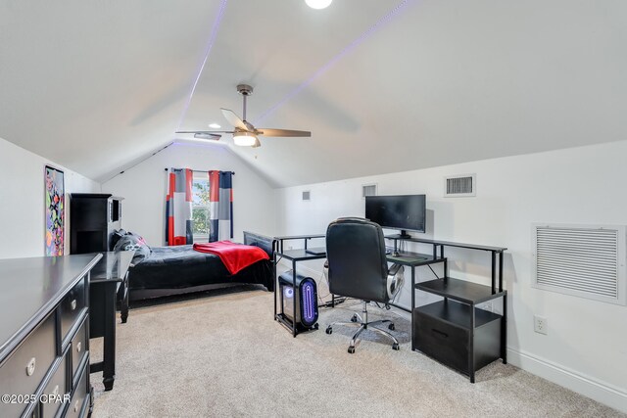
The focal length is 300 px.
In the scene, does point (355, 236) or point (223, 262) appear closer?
point (355, 236)

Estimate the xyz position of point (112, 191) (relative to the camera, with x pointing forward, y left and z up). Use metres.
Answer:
(5.53, 3.69, 0.32)

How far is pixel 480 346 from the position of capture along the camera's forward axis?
2.21 metres

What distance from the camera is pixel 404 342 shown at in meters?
2.70

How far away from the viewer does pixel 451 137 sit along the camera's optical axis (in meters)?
2.60

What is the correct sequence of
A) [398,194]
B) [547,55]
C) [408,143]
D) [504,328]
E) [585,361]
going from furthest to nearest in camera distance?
1. [398,194]
2. [408,143]
3. [504,328]
4. [585,361]
5. [547,55]

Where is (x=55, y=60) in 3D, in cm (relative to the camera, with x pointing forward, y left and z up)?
(137, 118, 68)

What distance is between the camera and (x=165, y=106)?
308 centimetres

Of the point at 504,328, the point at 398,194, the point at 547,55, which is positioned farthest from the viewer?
the point at 398,194

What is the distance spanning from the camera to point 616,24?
139 centimetres

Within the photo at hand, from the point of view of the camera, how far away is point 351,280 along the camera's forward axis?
2617 mm

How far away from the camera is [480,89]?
2.05 metres

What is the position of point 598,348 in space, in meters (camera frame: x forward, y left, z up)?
(1.94, -1.83, -0.89)

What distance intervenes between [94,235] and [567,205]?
14.7ft

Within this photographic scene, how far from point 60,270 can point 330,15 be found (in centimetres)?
199

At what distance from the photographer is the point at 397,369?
88.8 inches

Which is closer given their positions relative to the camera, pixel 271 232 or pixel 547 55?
pixel 547 55

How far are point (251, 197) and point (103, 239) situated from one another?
3448 mm

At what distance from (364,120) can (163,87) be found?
5.96 feet

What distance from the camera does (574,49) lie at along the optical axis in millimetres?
1572

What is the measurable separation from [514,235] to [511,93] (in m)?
1.08

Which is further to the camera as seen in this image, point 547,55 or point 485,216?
point 485,216

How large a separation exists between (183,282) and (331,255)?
2.24m
